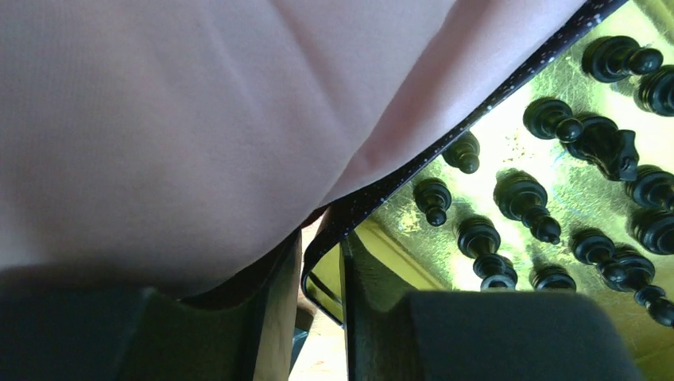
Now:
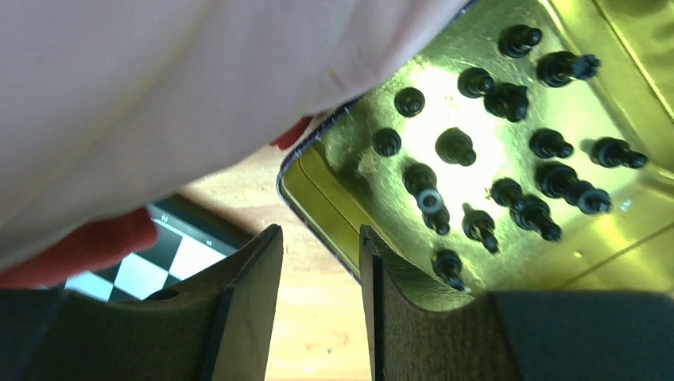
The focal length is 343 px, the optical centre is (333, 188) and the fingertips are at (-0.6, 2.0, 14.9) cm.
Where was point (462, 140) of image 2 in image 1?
[533, 194]
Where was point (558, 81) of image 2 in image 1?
[672, 109]
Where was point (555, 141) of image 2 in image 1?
[670, 190]
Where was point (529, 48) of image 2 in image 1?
[634, 74]
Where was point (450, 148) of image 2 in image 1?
[514, 201]
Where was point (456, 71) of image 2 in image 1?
[523, 106]
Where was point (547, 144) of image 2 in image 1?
[656, 193]
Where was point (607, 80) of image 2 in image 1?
out of view
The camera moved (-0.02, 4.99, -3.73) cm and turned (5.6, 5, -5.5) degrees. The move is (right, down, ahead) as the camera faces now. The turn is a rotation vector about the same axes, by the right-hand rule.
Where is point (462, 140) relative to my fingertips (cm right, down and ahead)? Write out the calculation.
Same point in image 1: (533, 194)
Lens distortion: small
Corrected for the turn = (533, 194) rotated by (-5.6, -5, 5.5) degrees = (493, 244)
Shift in y = 244 - 140 = 104 px
Pixels from centre = 244 - 188 = 56 px
Depth = (focal length * move down - pixels from centre * move ahead) / shift = (343 * 4.99 - 56 * (-3.73)) / 104 = (1711.57 - (-208.88)) / 104 = 1920.45 / 104 = 18.5 cm
Right of the camera = (x - centre x) * depth / focal length = (462 - 333) * 18.5 / 343 = 7.0 cm
Down from the camera = (y - centre y) * depth / focal length = (140 - 188) * 18.5 / 343 = -2.6 cm
Offset = (right, down, depth) - fingertips = (7.0, -2.6, 18.5) - (-0.6, 2.0, 14.9) = (7.6, -4.6, 3.6) cm
Between the fingers? no
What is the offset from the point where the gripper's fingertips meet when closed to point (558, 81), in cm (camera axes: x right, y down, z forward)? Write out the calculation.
Same point in image 1: (672, 109)
Lens distortion: small
Corrected for the turn = (672, 109) rotated by (-5.6, -5, 5.5) degrees = (618, 177)
Shift in y = 177 - 81 = 96 px
Pixels from centre = 177 - 188 = -11 px
Depth = (focal length * move down - pixels from centre * move ahead) / shift = (343 * 4.99 - (-11) * (-3.73)) / 96 = (1711.57 - 41.03) / 96 = 1670.54 / 96 = 17.4 cm
Right of the camera = (x - centre x) * depth / focal length = (558 - 333) * 17.4 / 343 = 11.4 cm
Down from the camera = (y - centre y) * depth / focal length = (81 - 188) * 17.4 / 343 = -5.4 cm
Offset = (right, down, depth) - fingertips = (11.4, -5.4, 17.4) - (-0.6, 2.0, 14.9) = (12.0, -7.4, 2.5) cm
Between the fingers? no
